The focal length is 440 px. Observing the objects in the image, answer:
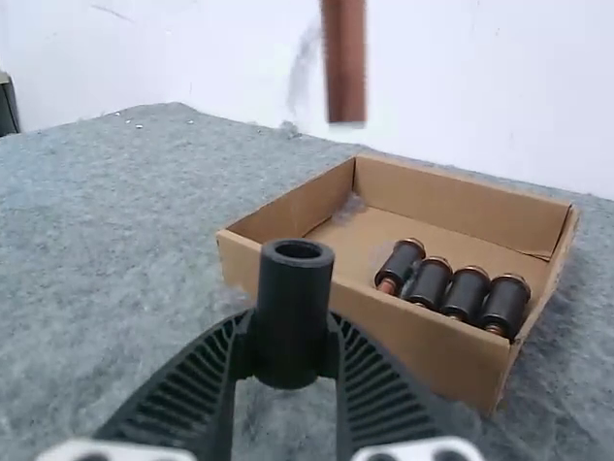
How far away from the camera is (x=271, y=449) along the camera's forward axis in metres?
0.164

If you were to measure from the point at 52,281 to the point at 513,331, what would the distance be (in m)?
0.256

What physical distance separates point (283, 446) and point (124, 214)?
0.800ft

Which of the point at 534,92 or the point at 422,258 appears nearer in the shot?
the point at 422,258

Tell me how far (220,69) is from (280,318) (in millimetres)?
548

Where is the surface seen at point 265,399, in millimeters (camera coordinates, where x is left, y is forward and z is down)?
(17, 184, 71)

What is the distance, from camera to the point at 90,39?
2.424 ft

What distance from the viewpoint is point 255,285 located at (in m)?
0.231

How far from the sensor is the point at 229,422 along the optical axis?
90 mm

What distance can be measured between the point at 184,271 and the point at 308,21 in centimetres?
33.6

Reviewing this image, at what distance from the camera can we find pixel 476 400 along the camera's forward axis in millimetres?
175

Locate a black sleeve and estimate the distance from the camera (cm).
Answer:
[297, 289], 9.9 cm

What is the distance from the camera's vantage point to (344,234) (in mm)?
305

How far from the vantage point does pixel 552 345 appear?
21.3 cm

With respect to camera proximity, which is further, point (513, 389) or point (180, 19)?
point (180, 19)

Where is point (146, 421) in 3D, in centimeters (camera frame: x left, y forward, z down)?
(2.8, 7.8, 3.4)

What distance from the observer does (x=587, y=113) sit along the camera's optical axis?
0.355 meters

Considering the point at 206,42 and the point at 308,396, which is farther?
the point at 206,42
